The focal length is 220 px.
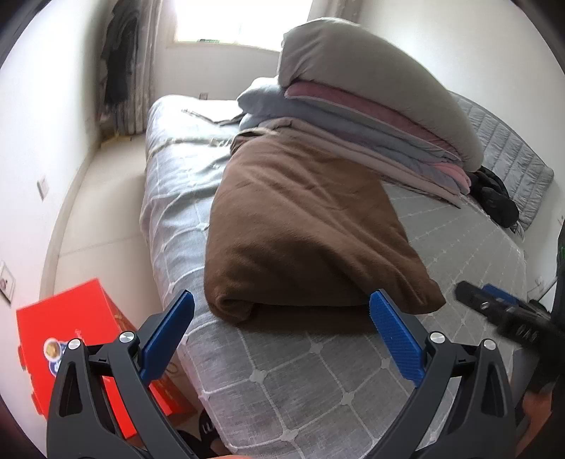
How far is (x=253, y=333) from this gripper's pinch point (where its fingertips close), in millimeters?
123

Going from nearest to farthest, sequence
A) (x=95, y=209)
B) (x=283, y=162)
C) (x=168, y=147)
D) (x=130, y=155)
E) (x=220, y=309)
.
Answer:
(x=220, y=309) < (x=283, y=162) < (x=168, y=147) < (x=95, y=209) < (x=130, y=155)

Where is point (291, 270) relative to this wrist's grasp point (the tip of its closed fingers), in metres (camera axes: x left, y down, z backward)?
(-0.010, 0.004, -0.071)

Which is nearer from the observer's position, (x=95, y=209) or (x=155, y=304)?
(x=155, y=304)

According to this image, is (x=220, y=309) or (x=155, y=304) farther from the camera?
(x=155, y=304)

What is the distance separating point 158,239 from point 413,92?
79.3cm

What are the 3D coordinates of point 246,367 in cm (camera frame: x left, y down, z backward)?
(3.5, 14.3, -19.1)

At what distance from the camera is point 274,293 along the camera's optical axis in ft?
0.661

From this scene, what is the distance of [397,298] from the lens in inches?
8.41

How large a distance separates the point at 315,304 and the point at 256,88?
74.6 centimetres

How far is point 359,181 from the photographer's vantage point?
35.0 centimetres

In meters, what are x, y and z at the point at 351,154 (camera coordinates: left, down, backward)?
(-0.232, -0.249, -0.660)

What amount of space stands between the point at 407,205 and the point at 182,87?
2.578 m

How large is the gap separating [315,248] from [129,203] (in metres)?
1.208

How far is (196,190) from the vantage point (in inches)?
15.76

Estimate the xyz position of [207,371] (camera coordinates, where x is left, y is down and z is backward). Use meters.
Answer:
(0.080, 0.153, -0.189)

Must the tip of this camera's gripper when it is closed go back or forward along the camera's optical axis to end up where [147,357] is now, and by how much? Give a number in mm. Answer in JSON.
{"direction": "back", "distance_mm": 73}

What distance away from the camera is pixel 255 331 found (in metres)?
0.222

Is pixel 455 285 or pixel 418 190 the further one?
pixel 418 190

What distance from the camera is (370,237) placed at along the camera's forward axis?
270mm

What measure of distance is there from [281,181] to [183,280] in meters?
0.200

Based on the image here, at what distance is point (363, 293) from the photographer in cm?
21.5

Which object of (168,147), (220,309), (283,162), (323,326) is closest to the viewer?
(220,309)

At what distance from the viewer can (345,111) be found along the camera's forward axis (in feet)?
1.955

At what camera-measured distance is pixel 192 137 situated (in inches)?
24.76

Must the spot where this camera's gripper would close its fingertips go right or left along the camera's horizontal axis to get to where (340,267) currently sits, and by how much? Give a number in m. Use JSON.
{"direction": "right", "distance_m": 0.058}

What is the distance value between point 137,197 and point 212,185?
0.939 meters
